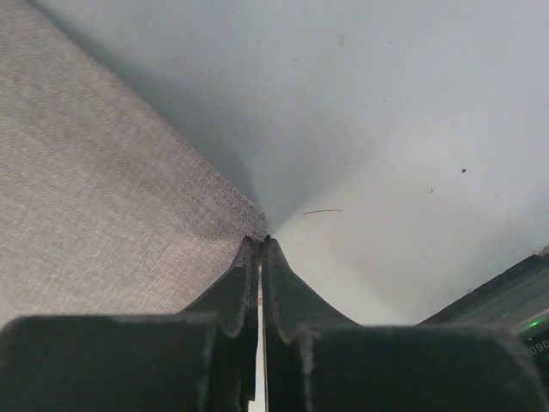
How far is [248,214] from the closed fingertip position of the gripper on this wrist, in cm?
1.5

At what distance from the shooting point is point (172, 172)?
0.477ft

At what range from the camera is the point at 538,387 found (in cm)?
3.1

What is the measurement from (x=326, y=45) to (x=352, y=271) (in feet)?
0.311

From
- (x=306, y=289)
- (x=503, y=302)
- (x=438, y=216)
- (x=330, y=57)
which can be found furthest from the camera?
(x=503, y=302)

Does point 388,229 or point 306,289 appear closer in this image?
point 306,289

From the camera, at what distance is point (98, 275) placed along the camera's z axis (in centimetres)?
17.6

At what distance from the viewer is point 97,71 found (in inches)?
4.97

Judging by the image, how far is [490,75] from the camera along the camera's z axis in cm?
11.8

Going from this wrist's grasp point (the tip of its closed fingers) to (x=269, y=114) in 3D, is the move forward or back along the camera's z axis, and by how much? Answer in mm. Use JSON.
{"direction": "back", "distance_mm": 18}

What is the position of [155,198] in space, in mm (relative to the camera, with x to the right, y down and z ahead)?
(-50, -3, 153)

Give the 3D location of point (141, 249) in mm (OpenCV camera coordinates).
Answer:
(-61, 20, 167)

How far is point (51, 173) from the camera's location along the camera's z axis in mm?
149

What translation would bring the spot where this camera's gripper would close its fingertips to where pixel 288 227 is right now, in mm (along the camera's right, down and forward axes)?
(11, -8, 6)

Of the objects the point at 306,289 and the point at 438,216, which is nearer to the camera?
the point at 306,289

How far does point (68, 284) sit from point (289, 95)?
0.465 ft

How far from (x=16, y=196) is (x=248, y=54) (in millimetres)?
116

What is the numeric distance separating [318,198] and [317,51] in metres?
0.055

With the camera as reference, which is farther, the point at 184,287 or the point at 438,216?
the point at 184,287

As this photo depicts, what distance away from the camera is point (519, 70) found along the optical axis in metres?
0.117

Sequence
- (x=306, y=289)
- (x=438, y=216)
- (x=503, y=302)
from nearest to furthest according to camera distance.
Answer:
(x=306, y=289) < (x=438, y=216) < (x=503, y=302)

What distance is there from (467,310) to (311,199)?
0.330 feet

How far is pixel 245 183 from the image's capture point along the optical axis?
0.479 feet

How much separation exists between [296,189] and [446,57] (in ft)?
0.220

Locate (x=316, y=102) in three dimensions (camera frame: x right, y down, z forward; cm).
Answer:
(1.4, -3.6, 12.7)

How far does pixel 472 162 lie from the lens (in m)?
0.134

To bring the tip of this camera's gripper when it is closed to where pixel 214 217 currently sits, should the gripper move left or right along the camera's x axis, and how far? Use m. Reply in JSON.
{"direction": "left", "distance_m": 0.020}
